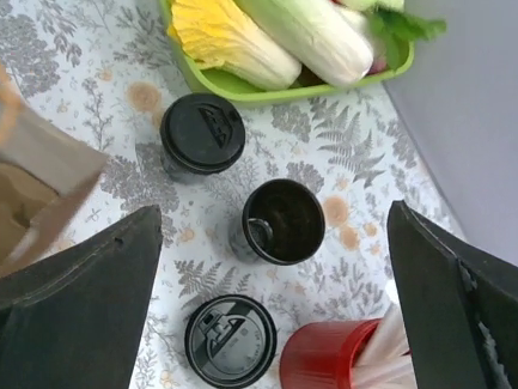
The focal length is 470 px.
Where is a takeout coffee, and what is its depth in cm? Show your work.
Location: (202, 134)
Edge pixels: (160, 133), (245, 133)
Size in pixels = 245 - 160 = 85 px
Physical size ≈ 8.7 cm
Distance = focal length * physical size / size in pixels = 470 * 8.7 / 85 = 48.1 cm
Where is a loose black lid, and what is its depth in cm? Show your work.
Location: (230, 340)
Edge pixels: (184, 342), (275, 342)
Size in pixels = 275 - 184 = 91 px
Physical size ≈ 9.4 cm
Distance = focal length * physical size / size in pixels = 470 * 9.4 / 91 = 48.5 cm
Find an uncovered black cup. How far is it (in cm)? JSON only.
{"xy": [284, 220], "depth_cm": 55.2}
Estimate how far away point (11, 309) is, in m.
0.071
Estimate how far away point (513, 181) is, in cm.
63.3
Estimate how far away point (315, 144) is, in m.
0.658
